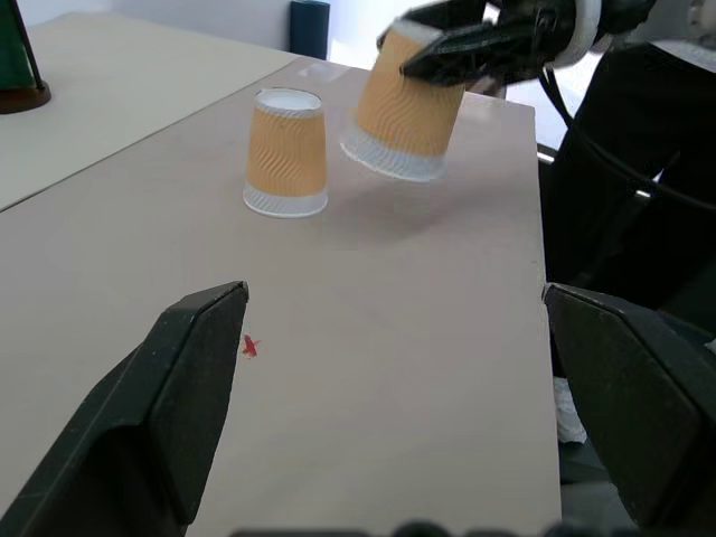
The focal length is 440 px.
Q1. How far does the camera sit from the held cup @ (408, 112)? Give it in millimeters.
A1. 304 millimeters

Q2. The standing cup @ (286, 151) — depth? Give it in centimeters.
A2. 33.5 centimeters

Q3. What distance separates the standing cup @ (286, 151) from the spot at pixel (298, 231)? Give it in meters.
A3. 0.061 meters

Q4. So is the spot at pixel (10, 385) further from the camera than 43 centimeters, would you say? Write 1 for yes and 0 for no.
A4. 0

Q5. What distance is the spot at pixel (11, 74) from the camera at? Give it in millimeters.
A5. 447 millimeters

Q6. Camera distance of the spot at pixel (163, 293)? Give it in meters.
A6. 0.272 meters

